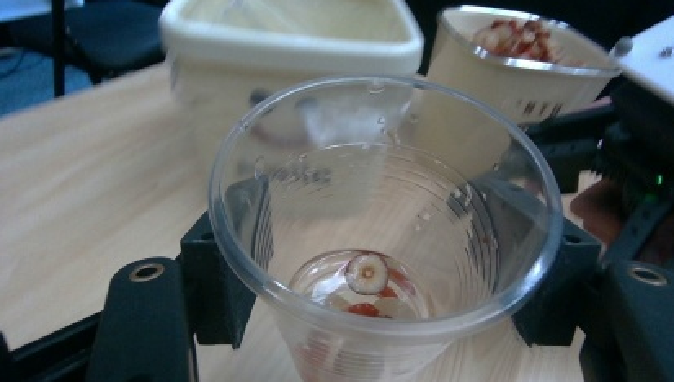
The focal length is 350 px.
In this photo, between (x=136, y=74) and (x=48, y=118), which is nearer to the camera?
(x=48, y=118)

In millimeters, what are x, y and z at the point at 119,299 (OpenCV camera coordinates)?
(-37, 19, 61)

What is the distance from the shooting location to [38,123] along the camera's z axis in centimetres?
34.8

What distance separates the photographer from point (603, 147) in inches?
7.54

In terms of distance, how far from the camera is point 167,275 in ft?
0.22

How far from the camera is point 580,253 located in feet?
0.23

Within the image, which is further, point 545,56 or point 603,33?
point 603,33

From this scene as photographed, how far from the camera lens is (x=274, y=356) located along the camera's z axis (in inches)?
8.31

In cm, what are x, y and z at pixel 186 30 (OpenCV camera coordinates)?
(-8.1, -8.7, 18.9)

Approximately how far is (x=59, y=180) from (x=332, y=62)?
259 mm

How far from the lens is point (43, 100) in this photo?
1376mm

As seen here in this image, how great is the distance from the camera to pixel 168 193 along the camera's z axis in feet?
0.98

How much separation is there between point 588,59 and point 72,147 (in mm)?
479

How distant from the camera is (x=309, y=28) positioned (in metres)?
0.33

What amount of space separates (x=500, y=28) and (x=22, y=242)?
0.41m

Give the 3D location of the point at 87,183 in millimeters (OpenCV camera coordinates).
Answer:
(-211, -6, 297)

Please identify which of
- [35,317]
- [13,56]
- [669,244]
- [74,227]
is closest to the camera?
[669,244]

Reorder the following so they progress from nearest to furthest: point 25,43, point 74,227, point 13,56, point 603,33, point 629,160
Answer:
point 629,160, point 74,227, point 603,33, point 25,43, point 13,56

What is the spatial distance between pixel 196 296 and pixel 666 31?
204 mm

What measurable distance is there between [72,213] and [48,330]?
3.87 inches

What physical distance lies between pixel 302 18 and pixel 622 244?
0.29 m

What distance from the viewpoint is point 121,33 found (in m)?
0.91

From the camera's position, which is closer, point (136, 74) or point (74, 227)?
point (74, 227)
